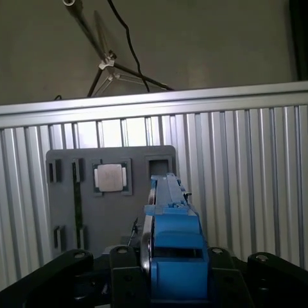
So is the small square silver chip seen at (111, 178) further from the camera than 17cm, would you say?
yes
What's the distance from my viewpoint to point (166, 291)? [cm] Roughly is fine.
Estimated at 10cm.
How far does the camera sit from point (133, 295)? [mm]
About 80mm.
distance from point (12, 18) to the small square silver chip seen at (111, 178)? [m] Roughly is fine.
Around 1.20m.
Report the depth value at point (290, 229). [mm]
About 419mm from the camera.
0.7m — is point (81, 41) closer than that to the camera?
no
